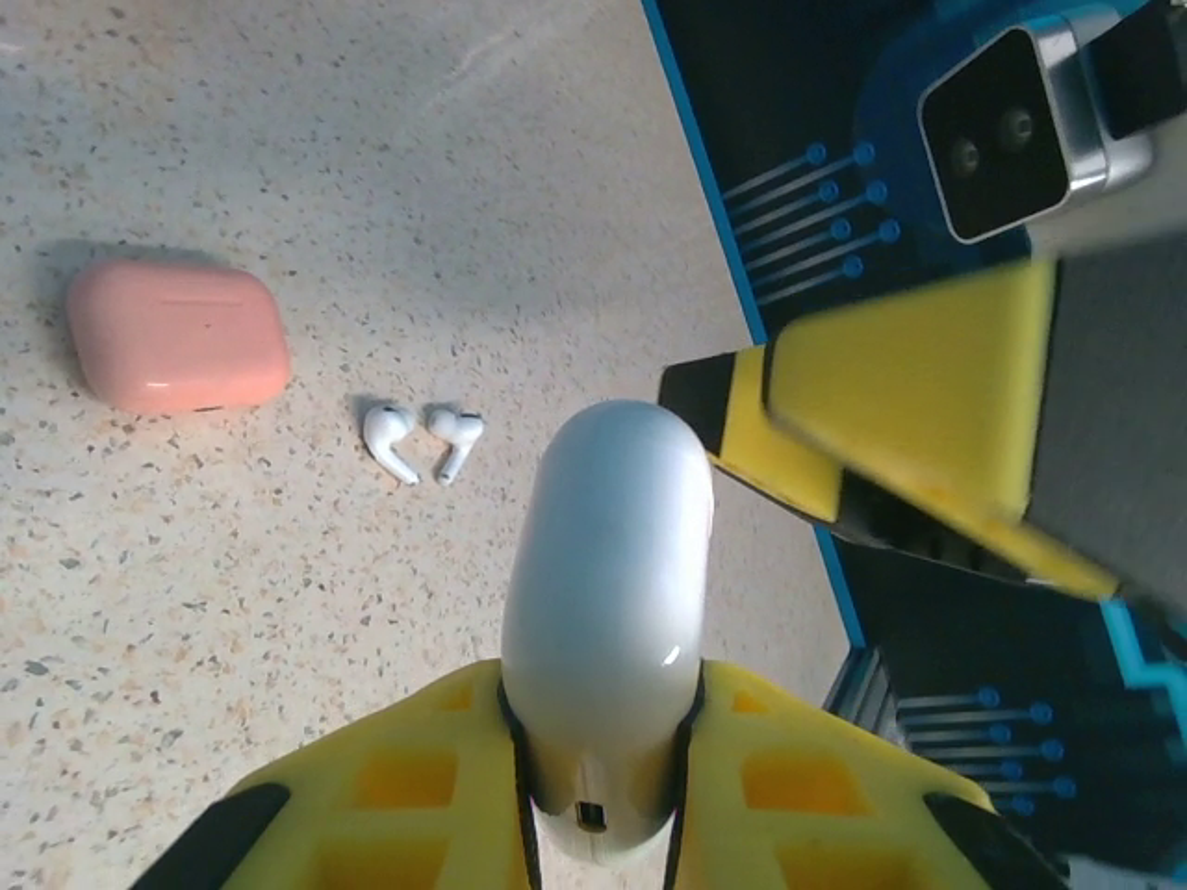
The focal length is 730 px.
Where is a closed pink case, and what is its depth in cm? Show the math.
Pixel: (177, 336)
Opposite edges: (178, 262), (178, 412)
Size in the image = 412 − 262 = 150 px
Physical size ≈ 4.5 cm
Depth = focal length × physical size / size in the image = 730 × 4.5 / 150 = 21.9 cm
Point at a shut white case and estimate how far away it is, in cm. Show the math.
Pixel: (609, 575)
Opposite edges: (502, 622), (702, 638)
Size in the image = √((702 − 502)² + (638 − 622)²) = 201 px
Physical size ≈ 2.0 cm
Depth = focal length × physical size / size in the image = 730 × 2.0 / 201 = 7.3 cm
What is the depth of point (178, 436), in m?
0.217
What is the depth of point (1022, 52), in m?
0.159
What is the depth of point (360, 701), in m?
0.244
